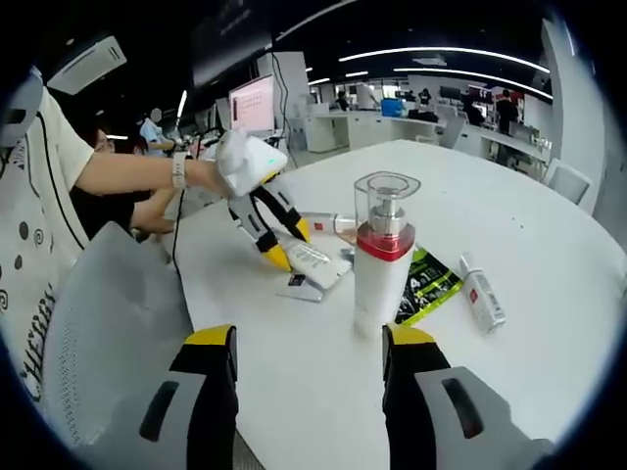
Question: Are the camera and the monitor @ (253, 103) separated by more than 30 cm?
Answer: Yes.

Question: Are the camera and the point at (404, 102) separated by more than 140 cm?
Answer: Yes.

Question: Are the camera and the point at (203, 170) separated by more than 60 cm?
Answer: No.

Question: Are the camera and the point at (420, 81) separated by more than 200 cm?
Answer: Yes.

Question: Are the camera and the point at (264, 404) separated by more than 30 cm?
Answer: No.

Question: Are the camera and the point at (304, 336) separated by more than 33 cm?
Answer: No.

